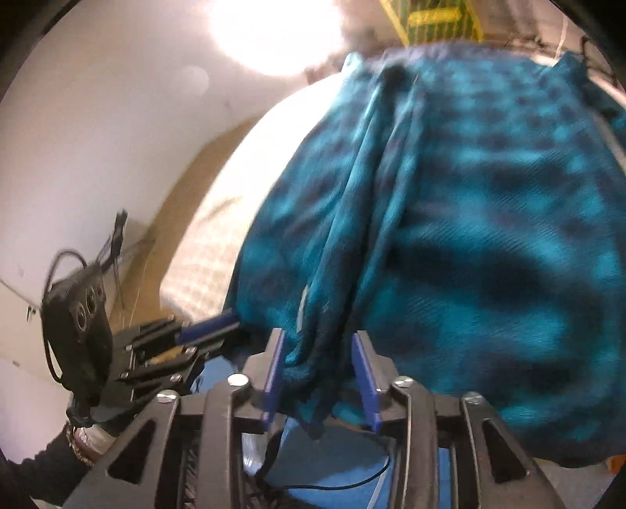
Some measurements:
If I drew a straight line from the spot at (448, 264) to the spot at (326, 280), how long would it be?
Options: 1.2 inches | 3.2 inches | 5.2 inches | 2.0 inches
3.2 inches
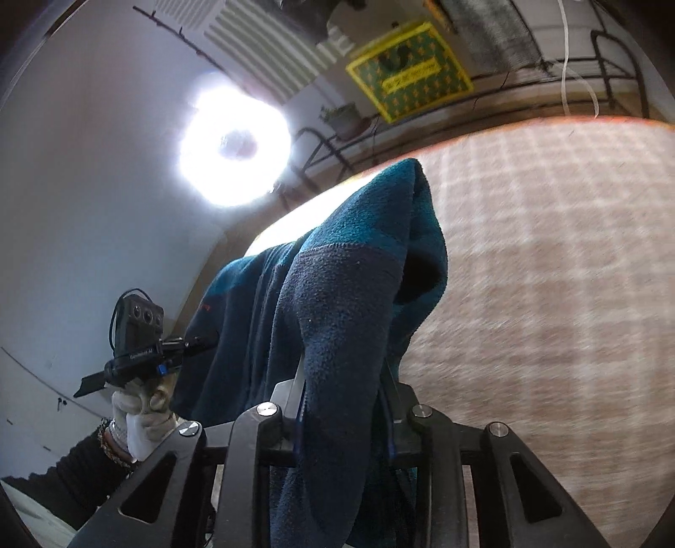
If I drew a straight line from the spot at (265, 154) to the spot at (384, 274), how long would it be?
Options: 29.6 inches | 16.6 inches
29.6 inches
